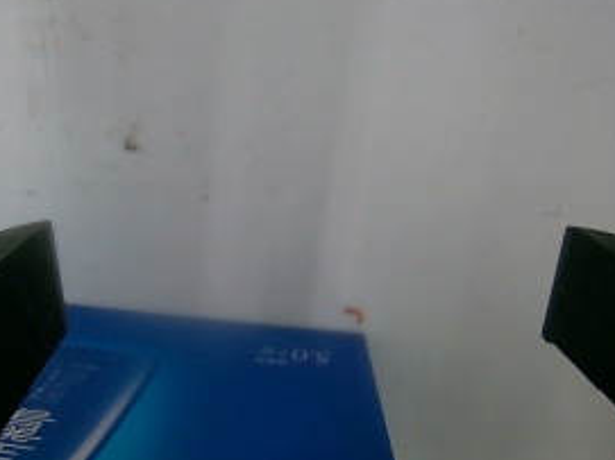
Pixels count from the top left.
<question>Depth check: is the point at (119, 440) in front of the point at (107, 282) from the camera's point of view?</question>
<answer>Yes.</answer>
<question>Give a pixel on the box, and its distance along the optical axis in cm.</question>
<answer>(225, 415), 17.9 cm</answer>
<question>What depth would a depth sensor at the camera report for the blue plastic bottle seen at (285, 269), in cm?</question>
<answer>There isn't a blue plastic bottle in this view.</answer>
